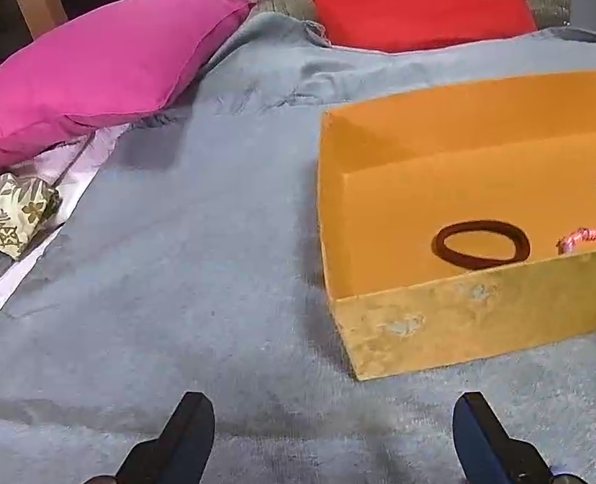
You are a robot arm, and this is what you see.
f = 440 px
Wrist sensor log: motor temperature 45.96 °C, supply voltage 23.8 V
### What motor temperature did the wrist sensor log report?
The motor temperature was 45.96 °C.

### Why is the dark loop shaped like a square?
It isn't square; the loop is a rounded oval.

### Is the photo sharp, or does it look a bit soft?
It looks a bit soft, with fine details smoothed over.

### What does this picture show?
An open orange-yellow box holding a dark hair-tie-like loop and a pink item sits on a grey cloth, with pink and red cushions behind and two dark gripper fingers in front.

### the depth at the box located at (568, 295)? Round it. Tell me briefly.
Approximately 17 cm.

